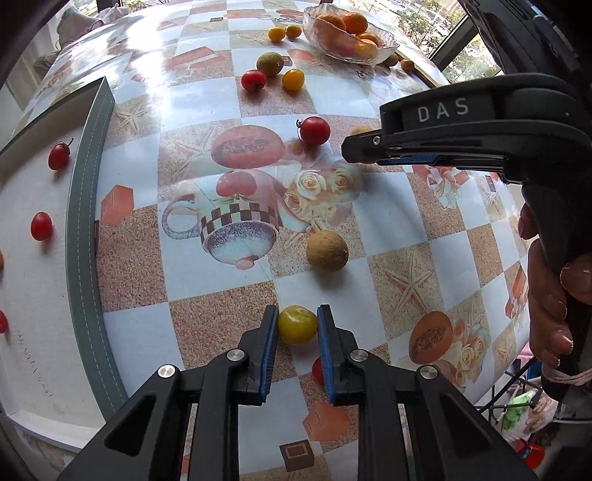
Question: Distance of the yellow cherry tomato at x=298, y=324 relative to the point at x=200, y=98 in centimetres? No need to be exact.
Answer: 19

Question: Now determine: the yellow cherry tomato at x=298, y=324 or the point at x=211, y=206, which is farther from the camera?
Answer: point at x=211, y=206

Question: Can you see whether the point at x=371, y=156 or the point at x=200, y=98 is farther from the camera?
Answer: point at x=200, y=98

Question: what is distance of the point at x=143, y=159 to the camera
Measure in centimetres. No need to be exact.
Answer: 13

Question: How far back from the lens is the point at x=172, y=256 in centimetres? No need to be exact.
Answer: 12

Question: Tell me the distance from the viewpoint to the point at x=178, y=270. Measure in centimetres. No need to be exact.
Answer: 12

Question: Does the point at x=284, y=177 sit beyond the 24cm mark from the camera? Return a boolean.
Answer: false

